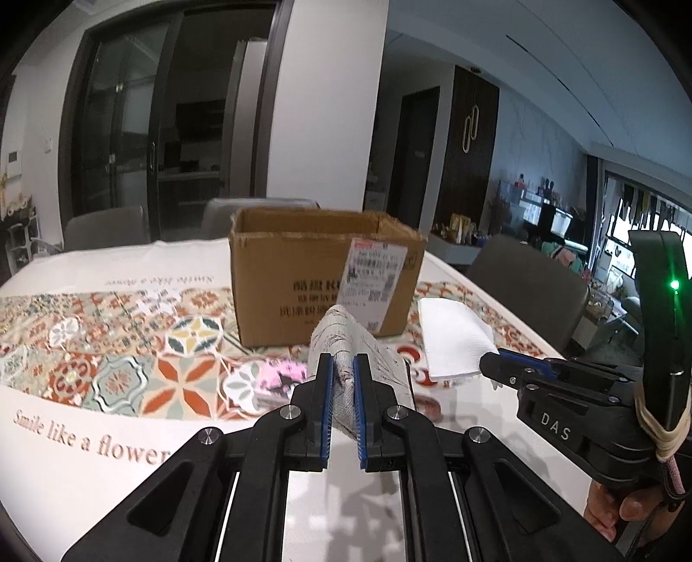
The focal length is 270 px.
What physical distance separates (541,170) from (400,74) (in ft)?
7.666

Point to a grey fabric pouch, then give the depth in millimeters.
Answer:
(342, 342), 124 millimeters

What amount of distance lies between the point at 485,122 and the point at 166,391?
3.300 m

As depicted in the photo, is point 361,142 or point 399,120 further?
point 399,120

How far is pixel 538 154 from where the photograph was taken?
251.1 centimetres

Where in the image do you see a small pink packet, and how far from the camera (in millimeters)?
[279,381], 253 millimeters

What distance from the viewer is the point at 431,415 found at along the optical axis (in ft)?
0.862

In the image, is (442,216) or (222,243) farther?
(442,216)

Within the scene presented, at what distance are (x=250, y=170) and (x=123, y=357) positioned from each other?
4.716 feet

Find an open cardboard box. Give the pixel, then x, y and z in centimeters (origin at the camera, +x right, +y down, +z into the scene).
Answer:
(325,277), at (-2.0, -1.9, 30.4)

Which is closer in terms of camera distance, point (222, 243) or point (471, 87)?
point (222, 243)

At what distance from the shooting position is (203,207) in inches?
116.29

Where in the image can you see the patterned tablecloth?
[108,346]

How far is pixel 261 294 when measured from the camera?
292 millimetres

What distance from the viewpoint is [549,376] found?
136 millimetres

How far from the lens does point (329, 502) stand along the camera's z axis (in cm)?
17.0

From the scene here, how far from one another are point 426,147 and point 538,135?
175.5 cm

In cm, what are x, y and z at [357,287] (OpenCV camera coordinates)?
(1.8, -0.8, 32.3)

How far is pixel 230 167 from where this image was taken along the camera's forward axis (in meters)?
1.460

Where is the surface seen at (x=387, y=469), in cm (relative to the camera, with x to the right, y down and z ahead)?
(1.3, 5.0, 6.4)

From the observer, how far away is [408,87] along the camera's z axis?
269.3cm
